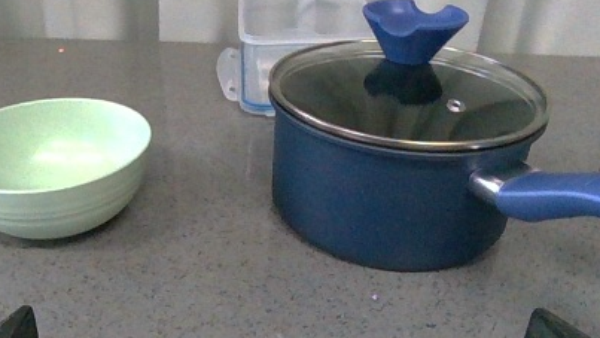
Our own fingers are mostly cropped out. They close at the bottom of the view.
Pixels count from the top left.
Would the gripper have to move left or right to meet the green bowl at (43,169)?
left
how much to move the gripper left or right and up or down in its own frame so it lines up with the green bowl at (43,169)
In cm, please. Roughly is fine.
14 centimeters to the left / 13 centimeters down
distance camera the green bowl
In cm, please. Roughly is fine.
43 centimeters
